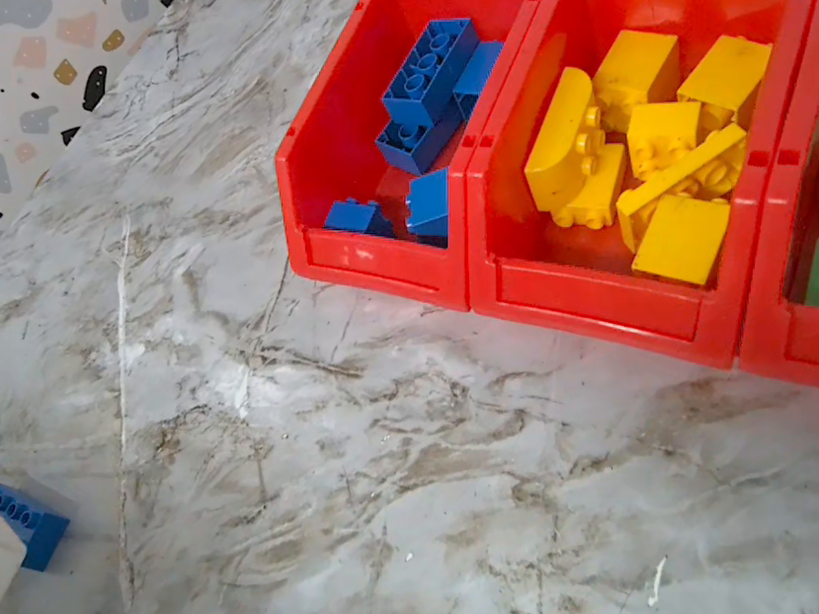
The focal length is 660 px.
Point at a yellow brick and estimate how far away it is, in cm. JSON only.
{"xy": [683, 239], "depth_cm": 29.1}
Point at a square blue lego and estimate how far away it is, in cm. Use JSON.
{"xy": [419, 95], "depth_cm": 38.9}
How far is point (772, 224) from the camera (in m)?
0.236
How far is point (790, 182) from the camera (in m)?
0.233
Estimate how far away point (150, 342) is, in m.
0.462
